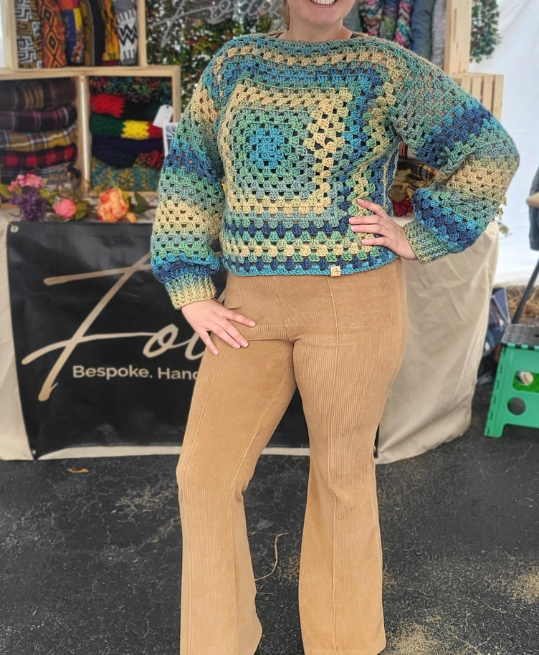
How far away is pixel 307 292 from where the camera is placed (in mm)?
1593

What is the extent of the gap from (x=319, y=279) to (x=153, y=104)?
2049 millimetres

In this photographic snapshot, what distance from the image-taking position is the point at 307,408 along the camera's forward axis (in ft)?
5.46

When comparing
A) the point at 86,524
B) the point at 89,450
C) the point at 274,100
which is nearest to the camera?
the point at 274,100

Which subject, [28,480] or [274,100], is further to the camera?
[28,480]

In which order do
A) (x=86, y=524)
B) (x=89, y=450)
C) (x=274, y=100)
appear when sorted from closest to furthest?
(x=274, y=100), (x=86, y=524), (x=89, y=450)

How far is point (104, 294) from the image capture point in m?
2.94

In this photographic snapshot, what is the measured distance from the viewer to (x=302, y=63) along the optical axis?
61.9 inches

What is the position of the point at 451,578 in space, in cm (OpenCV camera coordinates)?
(51, 70, 228)

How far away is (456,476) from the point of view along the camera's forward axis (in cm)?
288

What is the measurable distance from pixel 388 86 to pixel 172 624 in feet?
4.59

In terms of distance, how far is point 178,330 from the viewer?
2.96m

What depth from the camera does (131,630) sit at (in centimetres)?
207

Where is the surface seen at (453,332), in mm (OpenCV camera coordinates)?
(662, 17, 2966)

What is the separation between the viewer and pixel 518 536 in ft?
8.16

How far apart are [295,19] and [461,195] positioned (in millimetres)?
467

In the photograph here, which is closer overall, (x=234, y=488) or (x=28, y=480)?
(x=234, y=488)

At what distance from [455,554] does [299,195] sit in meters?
1.33

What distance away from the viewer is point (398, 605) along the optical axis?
217 cm

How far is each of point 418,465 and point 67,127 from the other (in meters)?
1.93

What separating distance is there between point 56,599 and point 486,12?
4.62m

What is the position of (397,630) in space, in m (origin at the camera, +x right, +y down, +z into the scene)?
(0.32, 0.77, 2.07)

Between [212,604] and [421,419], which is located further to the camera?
[421,419]
